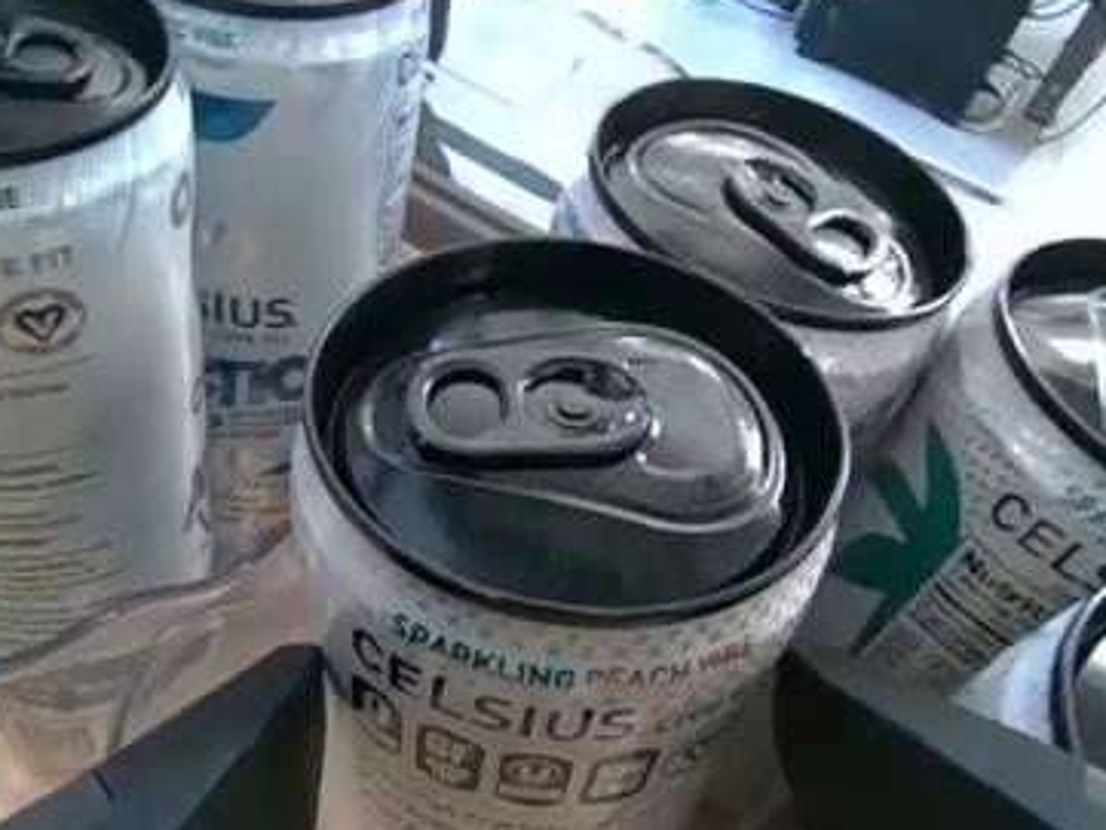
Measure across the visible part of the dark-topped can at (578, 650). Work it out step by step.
Actual size ≈ 4.6 cm
Opposite edges: (326, 650), (782, 650)
Size in pixels = 782 - 326 = 456 px
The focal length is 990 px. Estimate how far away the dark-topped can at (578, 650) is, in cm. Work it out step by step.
Depth = focal length × actual size / size in pixels = 990 × 4.6 / 456 = 10.0 cm
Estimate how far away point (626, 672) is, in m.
0.090
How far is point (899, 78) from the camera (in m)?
2.494
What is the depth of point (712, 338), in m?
0.114
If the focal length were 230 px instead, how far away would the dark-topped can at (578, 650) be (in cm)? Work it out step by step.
Depth = focal length × actual size / size in pixels = 230 × 4.6 / 456 = 2.3 cm
